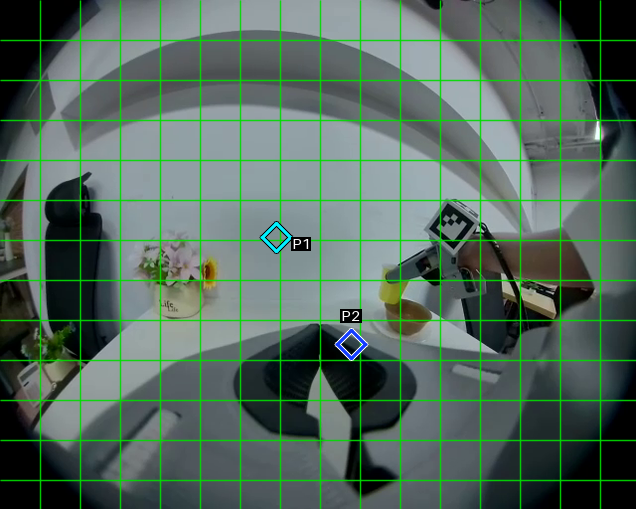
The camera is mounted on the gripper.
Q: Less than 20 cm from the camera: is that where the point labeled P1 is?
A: No.
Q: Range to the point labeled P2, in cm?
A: 7.7
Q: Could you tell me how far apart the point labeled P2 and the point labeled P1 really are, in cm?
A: 35.8
